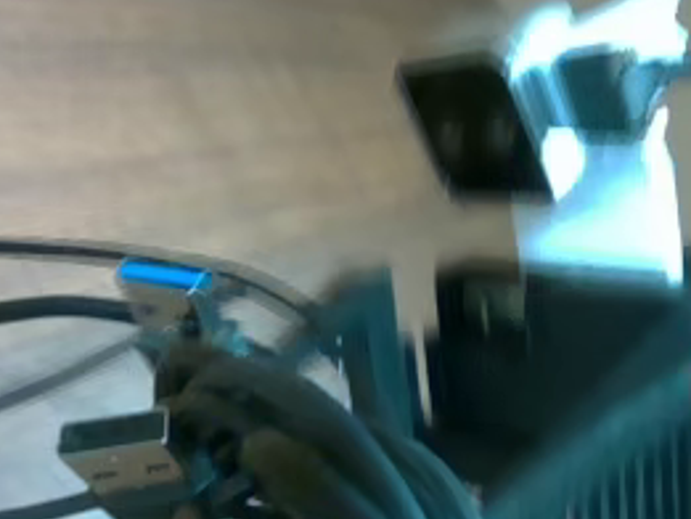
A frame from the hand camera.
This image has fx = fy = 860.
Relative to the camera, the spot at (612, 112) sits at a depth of 19.4 centimetres.
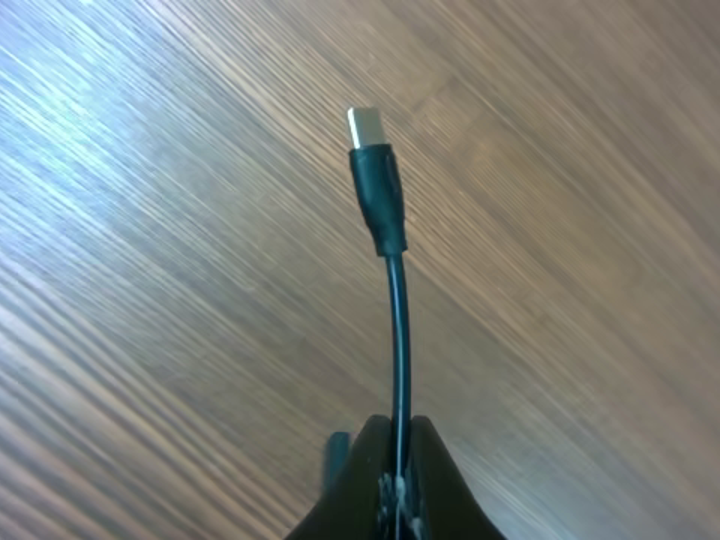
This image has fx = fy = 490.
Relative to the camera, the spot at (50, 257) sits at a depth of 21.4 centimetres.
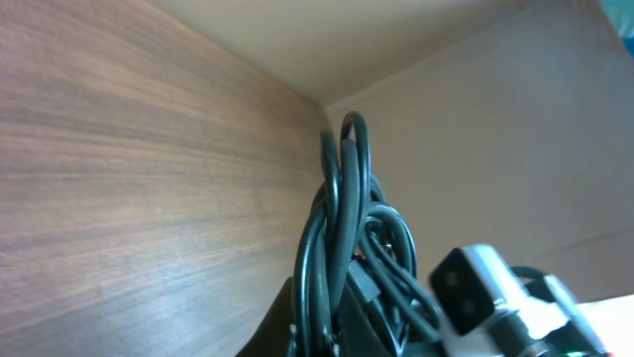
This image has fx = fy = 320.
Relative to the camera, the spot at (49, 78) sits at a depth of 28.7 centimetres.
